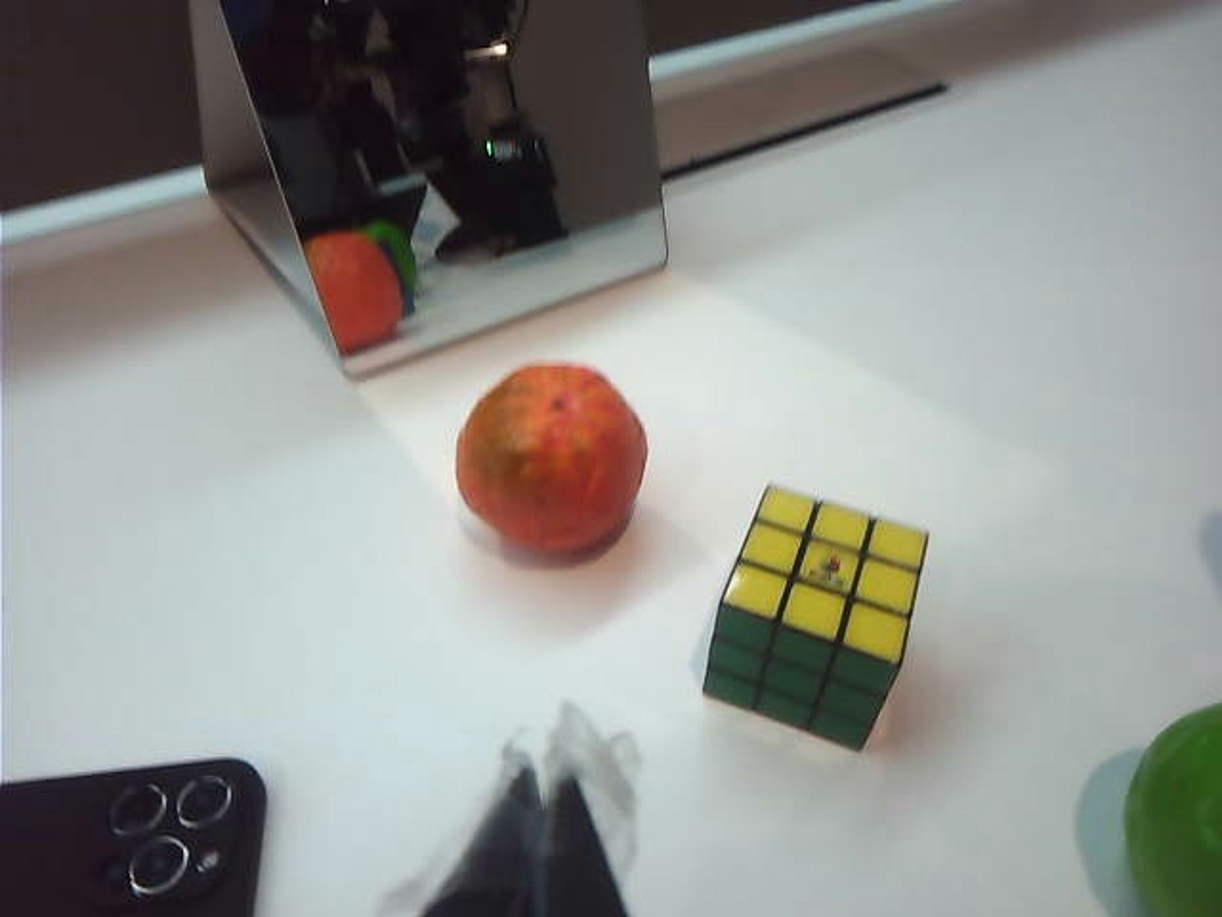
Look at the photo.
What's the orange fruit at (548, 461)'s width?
7.1 cm.
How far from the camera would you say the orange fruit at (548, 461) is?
30.8 cm.
